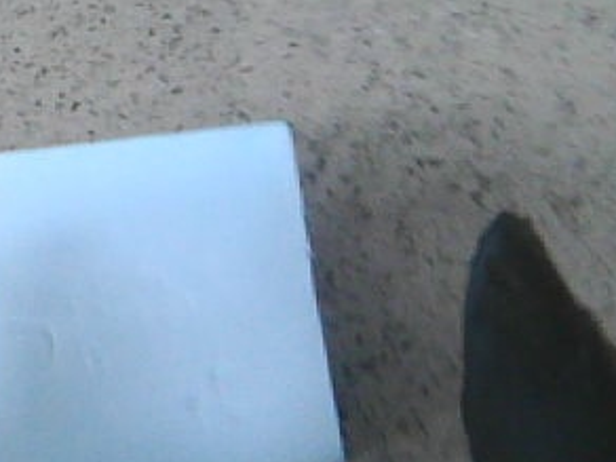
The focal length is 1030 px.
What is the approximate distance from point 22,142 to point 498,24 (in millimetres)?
123

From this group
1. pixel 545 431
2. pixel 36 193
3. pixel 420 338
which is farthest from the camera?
pixel 420 338

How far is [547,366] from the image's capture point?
0.099m

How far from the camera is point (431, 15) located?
0.867 ft

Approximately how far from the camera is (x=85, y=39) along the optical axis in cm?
25.6

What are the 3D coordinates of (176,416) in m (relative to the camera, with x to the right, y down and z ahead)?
(-0.022, 0.031, 0.176)

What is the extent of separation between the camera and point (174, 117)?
9.93 inches

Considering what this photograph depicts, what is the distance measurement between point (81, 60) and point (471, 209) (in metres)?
0.102

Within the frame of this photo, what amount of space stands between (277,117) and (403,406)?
0.073m

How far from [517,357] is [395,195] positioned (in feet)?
0.487

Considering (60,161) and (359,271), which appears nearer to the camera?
(60,161)

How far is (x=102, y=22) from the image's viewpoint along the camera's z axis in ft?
0.845

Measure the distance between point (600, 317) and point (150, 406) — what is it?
4.58 inches

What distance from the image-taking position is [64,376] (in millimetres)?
177

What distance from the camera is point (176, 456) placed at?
17.5cm

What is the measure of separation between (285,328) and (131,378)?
28 millimetres

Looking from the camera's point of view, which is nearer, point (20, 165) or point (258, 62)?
point (20, 165)

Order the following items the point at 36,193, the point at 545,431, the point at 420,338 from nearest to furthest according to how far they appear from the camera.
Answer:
the point at 545,431 < the point at 36,193 < the point at 420,338

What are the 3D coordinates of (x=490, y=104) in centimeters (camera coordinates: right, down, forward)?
(4.4, -3.1, 25.9)

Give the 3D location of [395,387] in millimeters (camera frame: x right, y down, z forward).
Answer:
(19, 34, 240)

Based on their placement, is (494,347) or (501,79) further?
(501,79)

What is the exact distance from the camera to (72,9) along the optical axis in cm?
25.8

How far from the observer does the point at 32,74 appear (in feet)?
0.828
